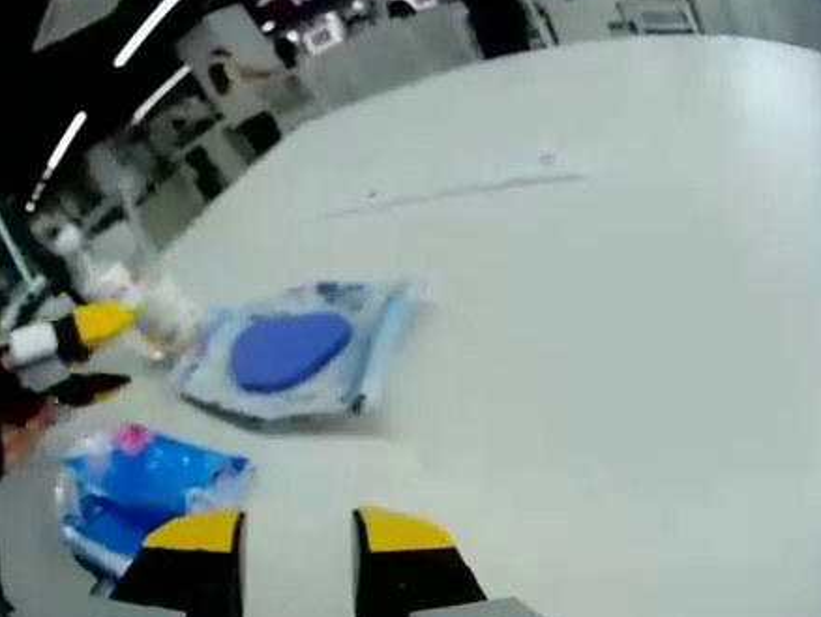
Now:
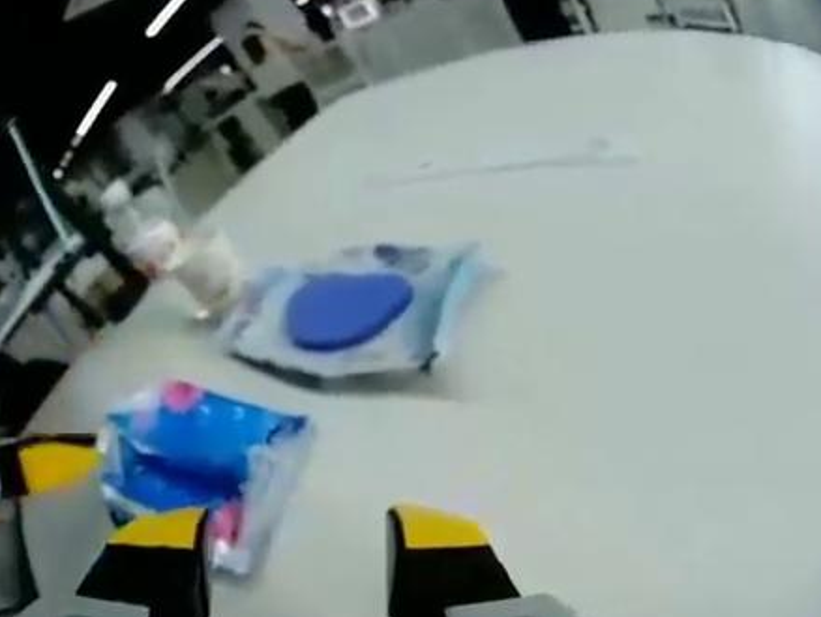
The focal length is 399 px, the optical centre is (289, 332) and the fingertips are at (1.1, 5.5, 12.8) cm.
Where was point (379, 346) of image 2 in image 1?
[316, 386]
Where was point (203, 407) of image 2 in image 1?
[156, 450]
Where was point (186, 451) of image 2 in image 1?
[136, 493]
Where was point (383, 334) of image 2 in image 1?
[320, 375]
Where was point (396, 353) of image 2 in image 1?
[329, 394]
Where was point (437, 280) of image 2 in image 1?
[373, 318]
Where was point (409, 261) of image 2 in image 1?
[346, 299]
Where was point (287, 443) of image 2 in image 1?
[229, 485]
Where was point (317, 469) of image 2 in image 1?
[256, 510]
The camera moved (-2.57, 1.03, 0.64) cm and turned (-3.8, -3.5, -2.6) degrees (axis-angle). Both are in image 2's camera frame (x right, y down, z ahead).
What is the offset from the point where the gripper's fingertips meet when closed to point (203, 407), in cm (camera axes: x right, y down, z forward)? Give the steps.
Match in image 1: (156, 450)
Lens distortion: too large to triangulate
Depth by eye: about 26.9 cm
Right of the camera: about -6.0 cm
Down from the camera: about 5.3 cm
From the fingertips = (right, down, depth) - fingertips = (-6.0, 5.3, 26.9) - (1.1, 5.5, 12.8) = (-7.1, -0.2, 14.1) cm
Between the fingers? no
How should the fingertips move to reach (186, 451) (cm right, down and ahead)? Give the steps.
Match in image 1: (136, 493)
Lens distortion: too large to triangulate
Depth by eye: about 22.6 cm
Right of the camera: about -6.2 cm
Down from the camera: about 7.1 cm
From the fingertips = (right, down, depth) - fingertips = (-6.2, 7.1, 22.6) - (1.1, 5.5, 12.8) = (-7.3, 1.6, 9.8) cm
Between the fingers? no
